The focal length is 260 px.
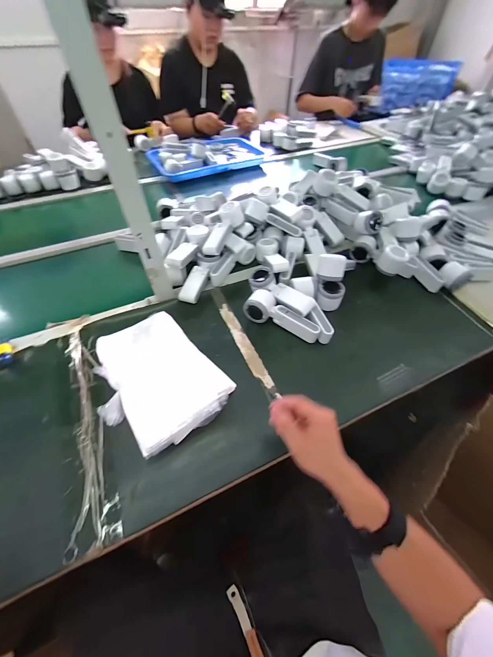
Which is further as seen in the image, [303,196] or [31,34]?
[31,34]

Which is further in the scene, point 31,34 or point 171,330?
point 31,34

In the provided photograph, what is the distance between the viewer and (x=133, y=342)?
48.8 cm

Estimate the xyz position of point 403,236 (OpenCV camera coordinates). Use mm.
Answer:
(412, -242, 690)

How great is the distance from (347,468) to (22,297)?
2052mm

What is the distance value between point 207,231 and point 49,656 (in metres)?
0.919

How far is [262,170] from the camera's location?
3.871ft

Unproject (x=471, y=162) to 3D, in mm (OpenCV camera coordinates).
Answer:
(798, -590, 933)

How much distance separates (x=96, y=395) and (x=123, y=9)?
2.743m

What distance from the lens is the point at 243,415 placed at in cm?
44.7

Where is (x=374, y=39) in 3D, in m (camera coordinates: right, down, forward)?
(0.723, -1.634, 1.484)

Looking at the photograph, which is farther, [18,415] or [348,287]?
[348,287]

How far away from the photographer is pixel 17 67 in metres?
1.588

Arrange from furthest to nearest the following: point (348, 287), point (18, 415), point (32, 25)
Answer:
1. point (32, 25)
2. point (348, 287)
3. point (18, 415)

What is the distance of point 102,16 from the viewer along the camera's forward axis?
1.008m

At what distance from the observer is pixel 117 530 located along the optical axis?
359mm

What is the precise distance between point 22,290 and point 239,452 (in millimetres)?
1854

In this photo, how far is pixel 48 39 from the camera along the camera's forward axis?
1.581 m

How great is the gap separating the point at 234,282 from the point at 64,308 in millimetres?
1609

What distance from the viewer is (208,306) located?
613mm

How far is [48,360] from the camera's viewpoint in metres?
0.529

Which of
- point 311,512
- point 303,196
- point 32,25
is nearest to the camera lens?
point 311,512

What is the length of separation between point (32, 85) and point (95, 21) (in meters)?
1.091
